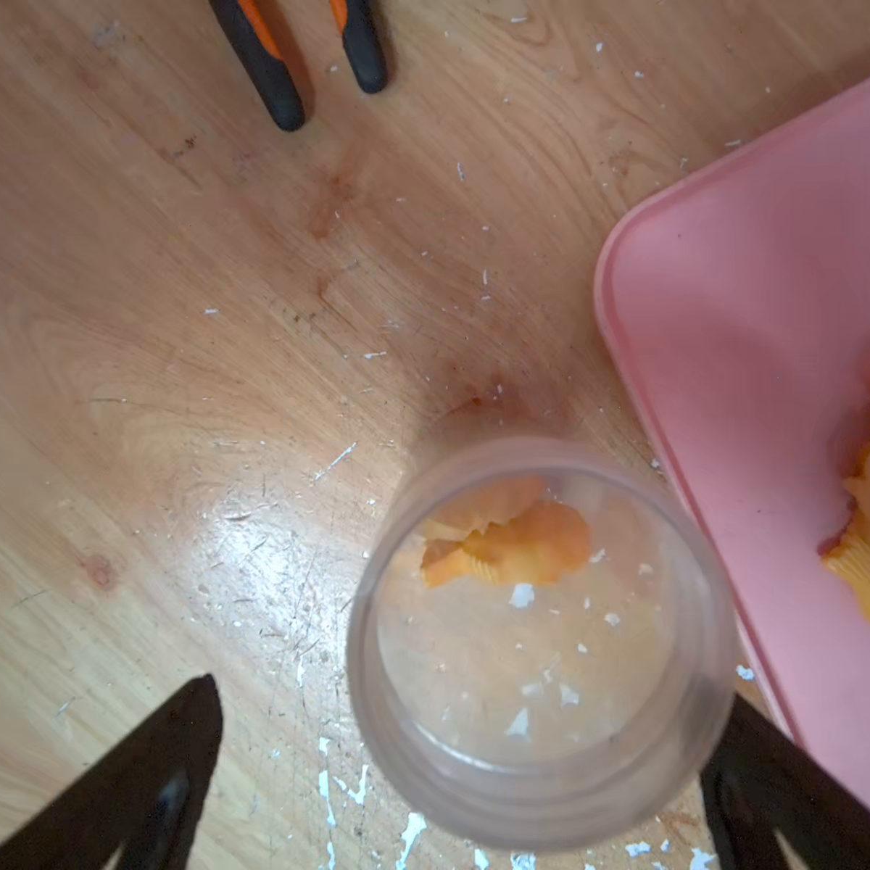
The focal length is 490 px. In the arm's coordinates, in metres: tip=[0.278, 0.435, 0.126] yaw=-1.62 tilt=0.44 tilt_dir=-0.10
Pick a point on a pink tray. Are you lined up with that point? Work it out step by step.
Pink tray: pixel (827, 227)
Where the gripper would land: (452, 548)
Error right in the image ≈ 0.149 m
Error up in the image ≈ 0.121 m
Image right, in the arm's axes = (cos(yaw), sin(yaw)) = (cos(-1.62), sin(-1.62)) = (-0.049, -0.999)
Image up, in the arm's axes = (-sin(yaw), cos(yaw)) = (0.999, -0.049)
Move = error right × image right + error up × image up = 0.149 × (-0.049, -0.999) + 0.121 × (0.999, -0.049) = (0.114, -0.155) m
New position = tip + move = (0.278, 0.435) + (0.114, -0.155) = (0.392, 0.280) m
Length of the move = √(0.114² + (-0.155)²) = 0.192 m
Lined up (within 0.02 m)? 0.192 ≥ 0.02, so no
